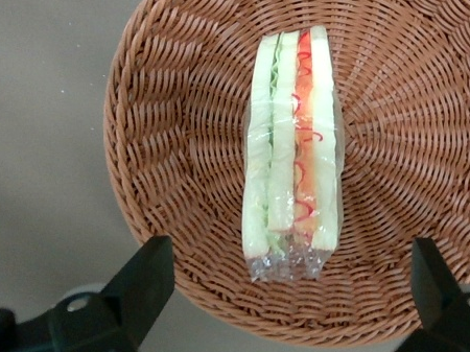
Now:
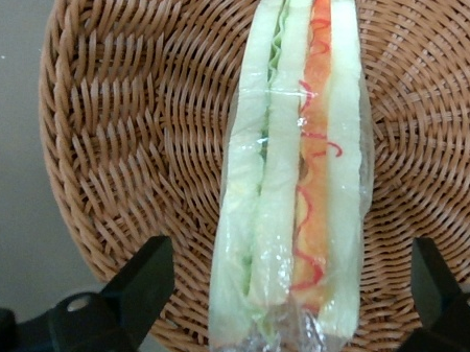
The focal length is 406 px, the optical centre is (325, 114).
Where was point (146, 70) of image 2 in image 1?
[176, 95]
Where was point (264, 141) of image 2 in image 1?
[271, 133]
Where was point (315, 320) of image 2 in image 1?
[311, 243]
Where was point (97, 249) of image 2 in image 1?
[146, 228]
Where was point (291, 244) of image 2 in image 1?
[293, 195]
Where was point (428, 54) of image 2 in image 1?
[383, 73]
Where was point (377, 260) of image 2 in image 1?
[357, 232]
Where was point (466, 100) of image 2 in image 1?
[412, 105]
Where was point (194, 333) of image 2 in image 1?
[219, 293]
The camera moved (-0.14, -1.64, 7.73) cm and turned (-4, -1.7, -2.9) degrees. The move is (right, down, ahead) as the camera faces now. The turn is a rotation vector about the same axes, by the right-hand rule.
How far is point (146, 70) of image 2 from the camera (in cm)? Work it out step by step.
Match in image 1: (176, 95)
Lens distortion: small
With the camera's turn undone = (176, 95) rotated by (4, 1.7, 2.9) degrees = (190, 60)
Parallax in x = 190 - 146 = 44 px
Pixels from centre = 190 - 325 = -135 px
Depth = (focal length · move right - pixels from centre · move ahead) / parallax = (406 · (-0.14) - (-135) · 7.73) / 44 = (-56.84 - (-1043.55)) / 44 = 986.71 / 44 = 22.4 cm
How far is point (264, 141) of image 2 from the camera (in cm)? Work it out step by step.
Match in image 1: (271, 133)
Lens distortion: small
With the camera's turn undone = (271, 133) rotated by (4, 1.7, 2.9) degrees = (283, 102)
Parallax in y = 102 - 141 = -39 px
Pixels from centre = 102 - 114 = -12 px
Depth = (focal length · move down - pixels from centre · move ahead) / parallax = (406 · (-1.64) - (-12) · 7.73) / (-39) = (-665.84 - (-92.76)) / (-39) = -573.08 / (-39) = 14.7 cm
